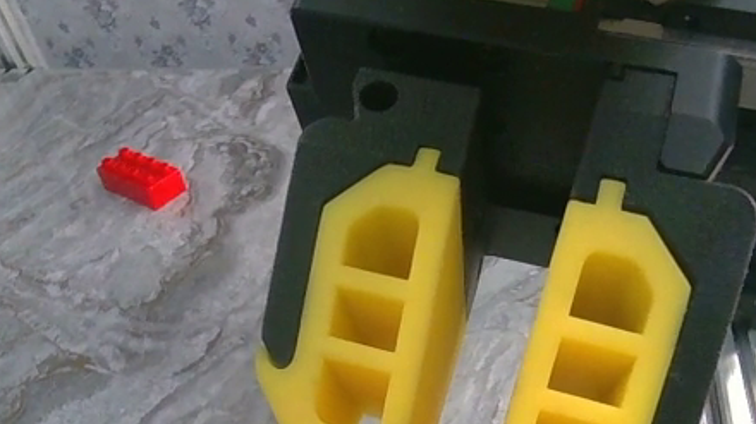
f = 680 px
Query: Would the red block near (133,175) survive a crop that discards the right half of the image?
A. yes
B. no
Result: A. yes
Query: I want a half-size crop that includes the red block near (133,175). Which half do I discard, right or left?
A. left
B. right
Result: B. right
